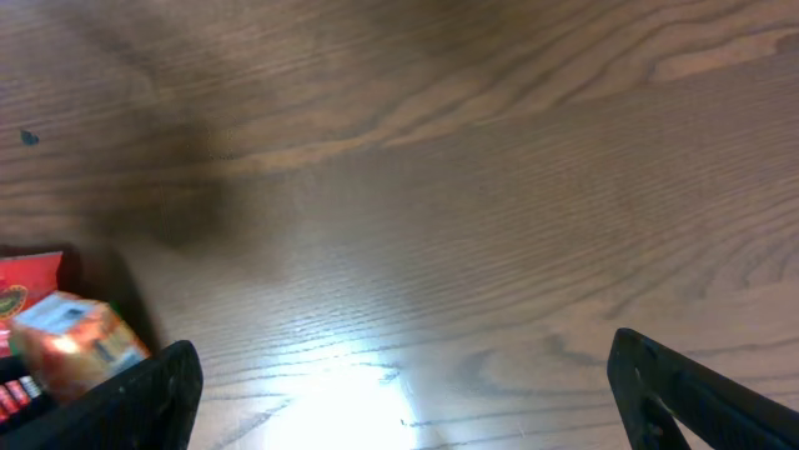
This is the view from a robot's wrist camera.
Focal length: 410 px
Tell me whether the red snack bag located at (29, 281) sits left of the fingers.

Yes

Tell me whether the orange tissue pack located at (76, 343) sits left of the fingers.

Yes

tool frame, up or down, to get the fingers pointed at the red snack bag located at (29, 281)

Shift down.

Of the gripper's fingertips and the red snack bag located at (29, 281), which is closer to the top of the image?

The red snack bag located at (29, 281) is nearer the top of the image than the gripper's fingertips.

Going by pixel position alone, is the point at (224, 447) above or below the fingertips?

In the photo, the point at (224, 447) is below the fingertips.

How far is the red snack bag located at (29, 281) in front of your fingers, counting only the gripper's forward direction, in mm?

189mm from the fingertips.

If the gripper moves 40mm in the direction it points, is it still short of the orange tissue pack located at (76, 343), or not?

Yes

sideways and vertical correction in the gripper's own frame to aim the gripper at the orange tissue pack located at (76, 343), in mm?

The gripper should go 152mm left and 60mm down.

